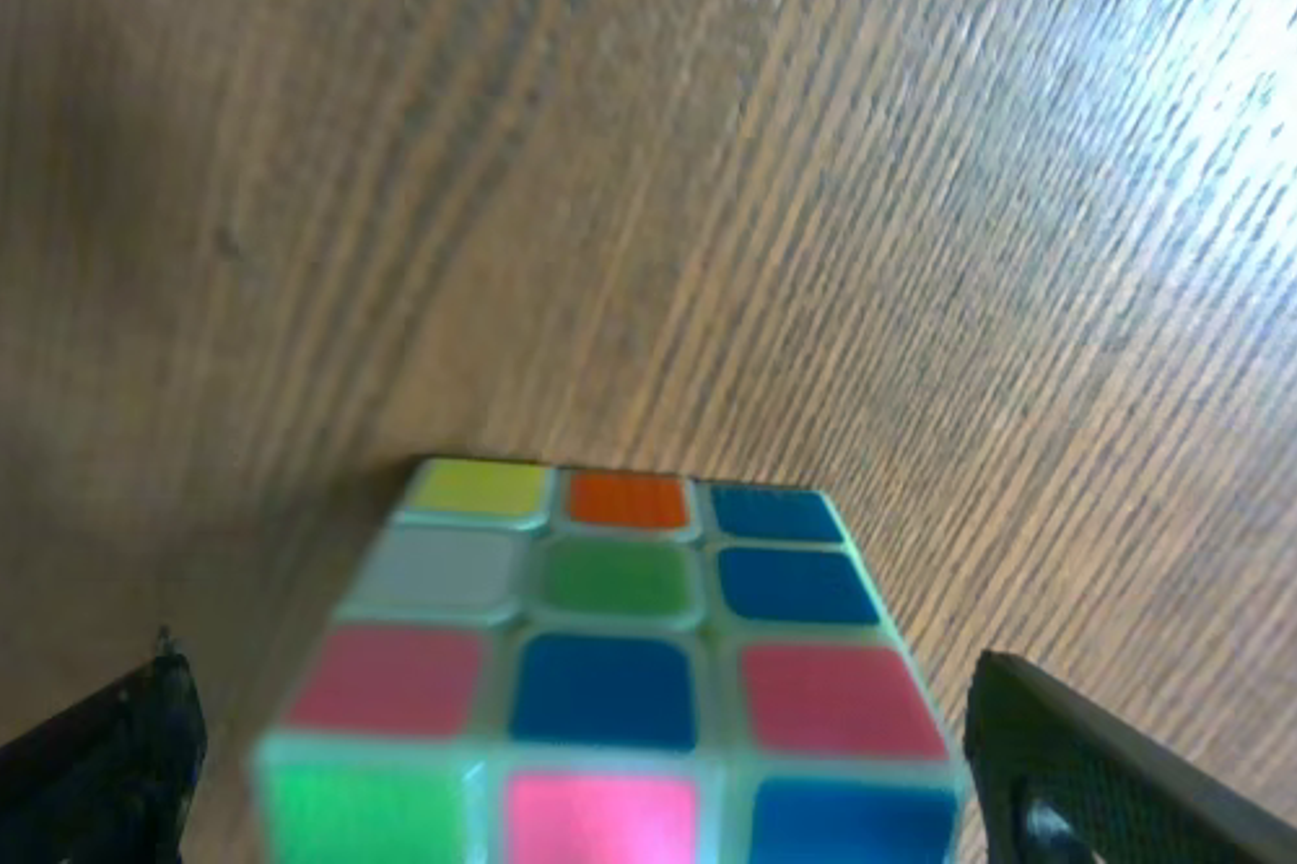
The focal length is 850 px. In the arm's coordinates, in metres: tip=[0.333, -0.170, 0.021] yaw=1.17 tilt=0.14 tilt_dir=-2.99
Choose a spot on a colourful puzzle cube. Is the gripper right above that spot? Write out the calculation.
Colourful puzzle cube: pixel (608, 686)
Where the gripper would land: (578, 572)
Error right in the image ≈ 0.005 m
Error up in the image ≈ 0.016 m (as if seen from straight overhead; perspective puts the point's pixel below the landing spot)
Image right, in the arm's axes = (cos(yaw), sin(yaw)) = (cos(1.17), sin(1.17)) = (0.390, 0.921)
Image up, in the arm's axes = (-sin(yaw), cos(yaw)) = (-0.921, 0.390)
Move = error right · image right + error up · image up = 0.005 · (0.390, 0.921) + 0.016 · (-0.921, 0.390) = (-0.013, 0.011) m
Target = tip + move = (0.333, -0.170) + (-0.013, 0.011) = (0.320, -0.159) m
Length of the move = √((-0.013)² + 0.011²) = 0.017 m
Lined up (within 0.02 m)? 0.017 < 0.02, so yes
